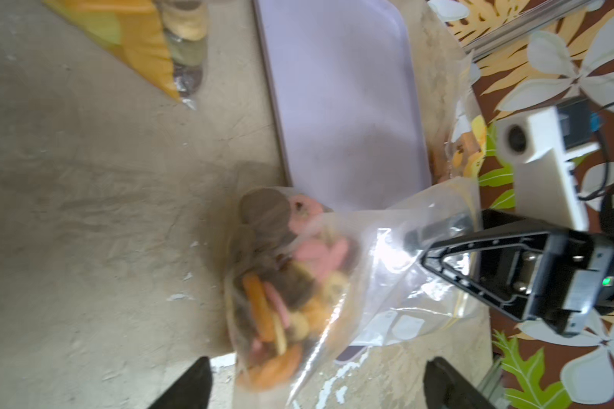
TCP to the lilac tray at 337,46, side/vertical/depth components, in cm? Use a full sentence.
It's 2 cm to the right, 13 cm up and 28 cm forward.
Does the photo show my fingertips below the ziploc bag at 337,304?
Yes.
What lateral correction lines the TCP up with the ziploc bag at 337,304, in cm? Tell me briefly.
Maybe 1 cm to the right.
